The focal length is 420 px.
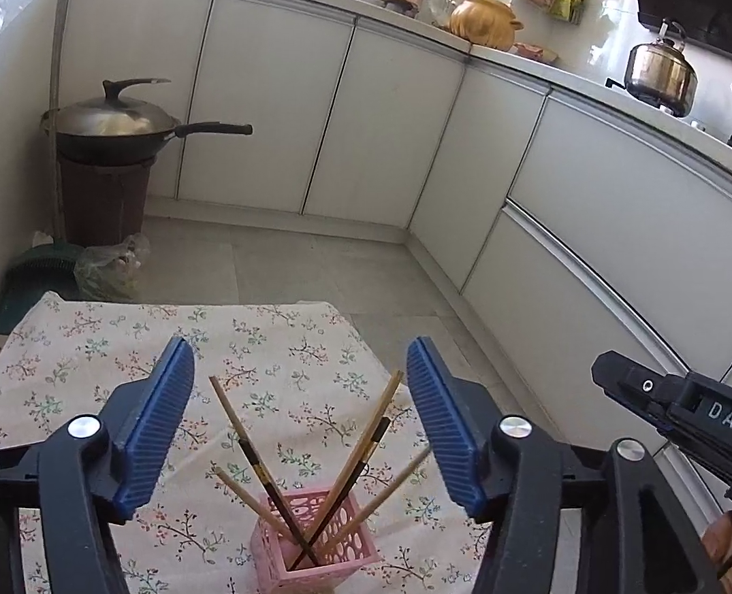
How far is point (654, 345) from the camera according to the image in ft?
2.239

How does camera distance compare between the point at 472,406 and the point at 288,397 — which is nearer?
the point at 472,406

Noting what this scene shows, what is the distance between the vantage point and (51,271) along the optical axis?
726 mm

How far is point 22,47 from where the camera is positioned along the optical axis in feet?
1.724

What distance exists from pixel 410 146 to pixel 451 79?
0.861ft

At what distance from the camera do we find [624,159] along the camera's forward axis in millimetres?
735

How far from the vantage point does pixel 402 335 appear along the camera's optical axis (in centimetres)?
115.3

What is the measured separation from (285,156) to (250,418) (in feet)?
3.060

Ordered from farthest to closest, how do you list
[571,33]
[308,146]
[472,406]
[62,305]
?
[571,33], [308,146], [62,305], [472,406]

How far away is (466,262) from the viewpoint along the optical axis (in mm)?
1228

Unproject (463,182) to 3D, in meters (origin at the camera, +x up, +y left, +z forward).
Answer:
(0.345, -0.307, 1.240)

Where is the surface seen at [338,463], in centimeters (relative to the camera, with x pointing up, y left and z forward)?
(-19.3, 2.6, 46.0)

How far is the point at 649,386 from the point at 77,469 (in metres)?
0.212

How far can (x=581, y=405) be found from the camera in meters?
0.837

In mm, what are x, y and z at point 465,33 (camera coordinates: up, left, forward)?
(799, -341, 1101)

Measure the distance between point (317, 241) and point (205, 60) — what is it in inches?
27.60

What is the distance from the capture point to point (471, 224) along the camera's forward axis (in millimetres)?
1208

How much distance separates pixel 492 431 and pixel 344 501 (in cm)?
28.6

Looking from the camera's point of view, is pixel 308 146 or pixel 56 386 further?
pixel 308 146

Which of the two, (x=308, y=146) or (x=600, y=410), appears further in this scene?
(x=308, y=146)

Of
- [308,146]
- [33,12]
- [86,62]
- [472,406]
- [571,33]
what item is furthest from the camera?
[571,33]

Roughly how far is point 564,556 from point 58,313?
1.032m

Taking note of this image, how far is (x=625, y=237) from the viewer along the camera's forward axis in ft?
2.462
